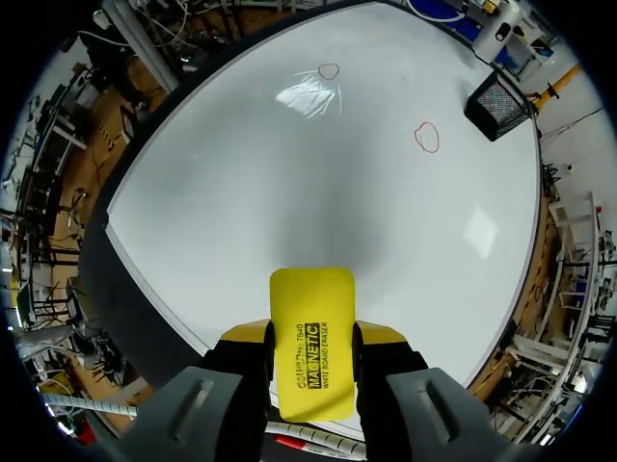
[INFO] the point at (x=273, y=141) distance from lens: 20 cm.
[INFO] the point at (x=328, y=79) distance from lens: 21 cm.
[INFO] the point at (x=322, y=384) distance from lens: 9 cm.
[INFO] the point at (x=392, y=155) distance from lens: 20 cm.
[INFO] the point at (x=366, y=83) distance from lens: 21 cm.
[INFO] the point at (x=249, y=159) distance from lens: 20 cm.
